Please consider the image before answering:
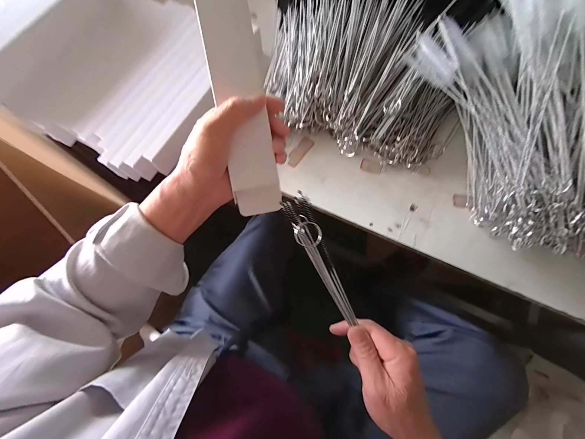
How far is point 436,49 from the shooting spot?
1.228ft

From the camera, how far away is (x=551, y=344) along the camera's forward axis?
0.877 m

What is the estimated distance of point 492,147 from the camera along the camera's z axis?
377mm

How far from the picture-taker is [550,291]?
36.7cm

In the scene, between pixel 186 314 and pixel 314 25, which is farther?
pixel 186 314

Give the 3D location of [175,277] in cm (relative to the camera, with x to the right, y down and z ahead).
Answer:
(-14.5, 7.1, 31.8)

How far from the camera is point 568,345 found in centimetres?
82.4

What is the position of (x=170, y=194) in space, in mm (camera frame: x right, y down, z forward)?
(-124, -25, 260)

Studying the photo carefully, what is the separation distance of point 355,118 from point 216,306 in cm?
40.7

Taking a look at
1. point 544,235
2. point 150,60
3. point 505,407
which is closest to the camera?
point 544,235

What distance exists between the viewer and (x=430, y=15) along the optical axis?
1.285ft

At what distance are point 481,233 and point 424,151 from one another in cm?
15.4

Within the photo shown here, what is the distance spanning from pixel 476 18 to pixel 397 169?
0.239 metres

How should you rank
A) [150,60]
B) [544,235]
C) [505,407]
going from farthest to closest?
1. [150,60]
2. [505,407]
3. [544,235]

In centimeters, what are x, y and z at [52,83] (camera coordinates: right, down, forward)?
(-44.0, -25.0, 47.1)

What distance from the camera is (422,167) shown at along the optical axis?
429 mm

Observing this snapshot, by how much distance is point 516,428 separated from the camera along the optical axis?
0.493m

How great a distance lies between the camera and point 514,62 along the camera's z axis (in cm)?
36.2

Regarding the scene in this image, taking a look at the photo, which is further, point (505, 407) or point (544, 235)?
point (505, 407)

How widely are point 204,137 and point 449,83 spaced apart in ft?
1.169

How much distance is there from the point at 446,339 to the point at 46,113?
2.766 ft

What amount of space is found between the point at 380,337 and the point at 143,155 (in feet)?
1.346
